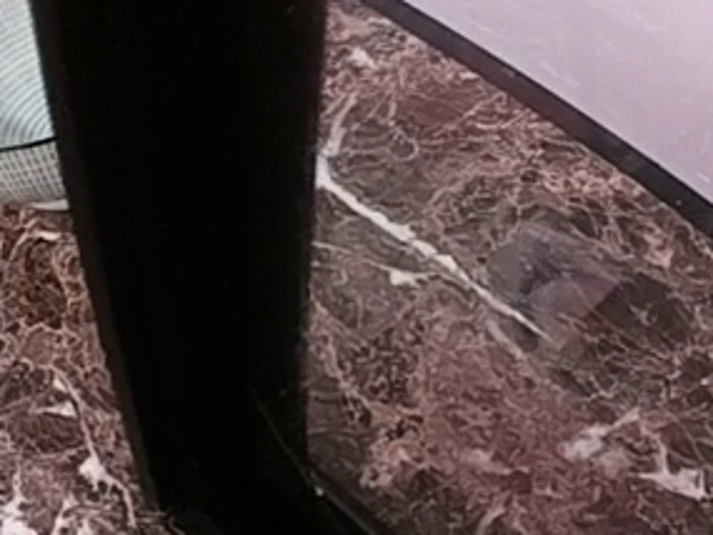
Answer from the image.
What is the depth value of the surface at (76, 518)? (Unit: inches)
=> ~8.6in
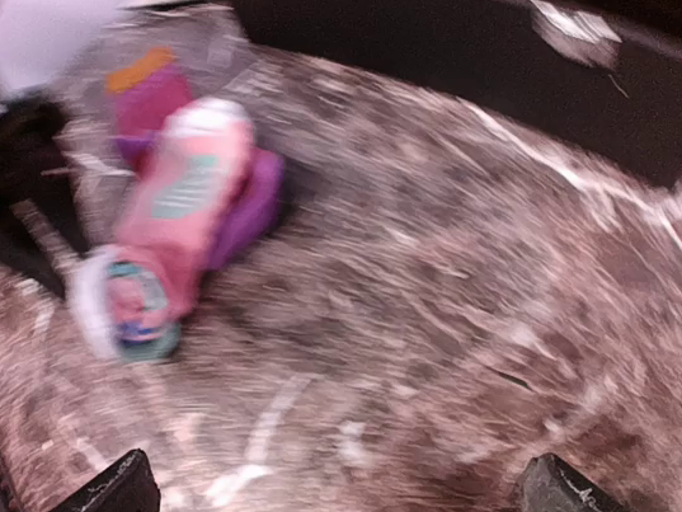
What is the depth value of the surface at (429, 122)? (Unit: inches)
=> ~9.1in
